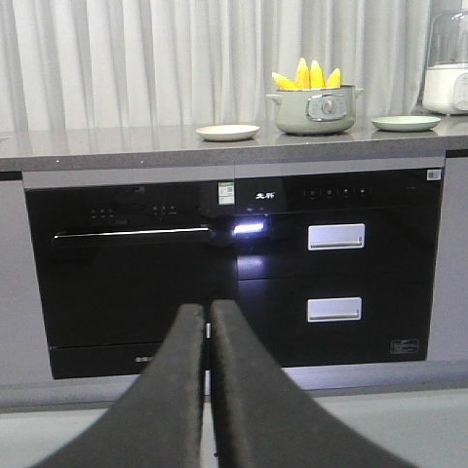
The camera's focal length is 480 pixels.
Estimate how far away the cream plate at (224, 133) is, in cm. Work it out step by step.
Real size ≈ 18.1 cm
Opposite edges: (196, 133), (256, 133)
Size in the image = 256 - 196 = 60 px
Depth = focal length · real size / size in the image = 480 · 18.1 / 60 = 144.8 cm
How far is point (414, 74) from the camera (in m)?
1.884
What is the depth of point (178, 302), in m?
1.447
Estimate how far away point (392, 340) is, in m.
1.514
